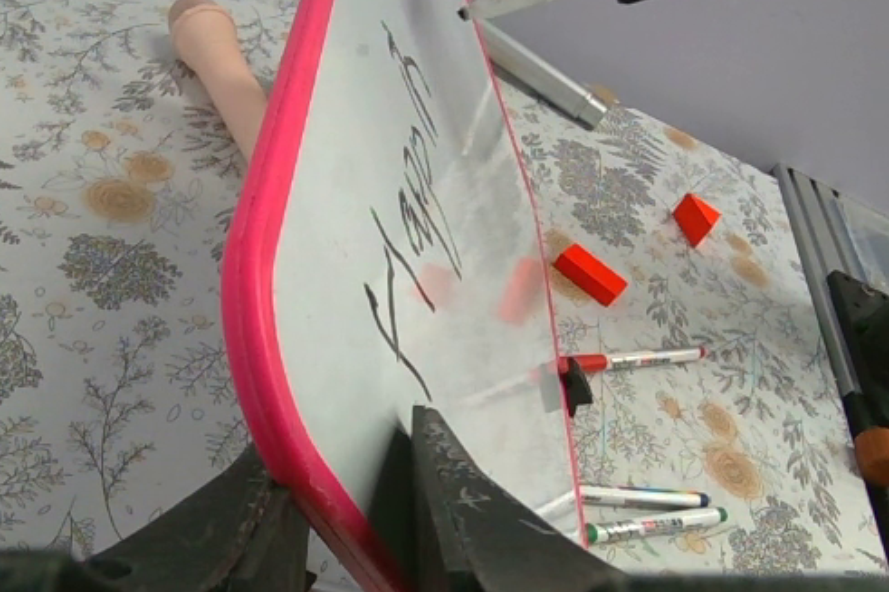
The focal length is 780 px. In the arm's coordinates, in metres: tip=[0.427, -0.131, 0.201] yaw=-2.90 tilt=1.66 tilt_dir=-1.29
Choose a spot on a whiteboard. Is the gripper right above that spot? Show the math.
Whiteboard: at (382, 285)
Spot straight below the gripper: (356, 426)
Offset right in the picture ≈ 0.001 m
Offset up in the picture ≈ 0.025 m
Picture right, in the arm's axes = (cos(yaw), sin(yaw)) = (cos(-2.90), sin(-2.90)) = (-0.971, -0.239)
Picture up, in the arm's axes = (-sin(yaw), cos(yaw)) = (0.239, -0.971)
Move = offset right × picture right + offset up × picture up = 0.001 × (-0.971, -0.239) + 0.025 × (0.239, -0.971) = (0.005, -0.025) m
New position = tip + move = (0.427, -0.131) + (0.005, -0.025) = (0.432, -0.156) m
Length of the move = √(0.005² + (-0.025)²) = 0.025 m
Lined up (within 0.02 m)? 0.025 ≥ 0.02, so no
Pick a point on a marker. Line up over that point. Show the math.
Marker: at (605, 533)
Spot straight below the gripper: (356, 426)
Offset right in the picture ≈ 0.196 m
Offset up in the picture ≈ 0.122 m (measured parallel to the ground, though from here the point appears below the landing spot)
Picture right, in the arm's axes = (cos(yaw), sin(yaw)) = (cos(-2.90), sin(-2.90)) = (-0.971, -0.239)
Picture up, in the arm's axes = (-sin(yaw), cos(yaw)) = (0.239, -0.971)
Move = offset right × picture right + offset up × picture up = 0.196 × (-0.971, -0.239) + 0.122 × (0.239, -0.971) = (-0.161, -0.165) m
New position = tip + move = (0.427, -0.131) + (-0.161, -0.165) = (0.266, -0.296) m
Length of the move = √((-0.161)² + (-0.165)²) = 0.231 m
Lined up before moving (within 0.02 m)? 0.231 ≥ 0.02, so no
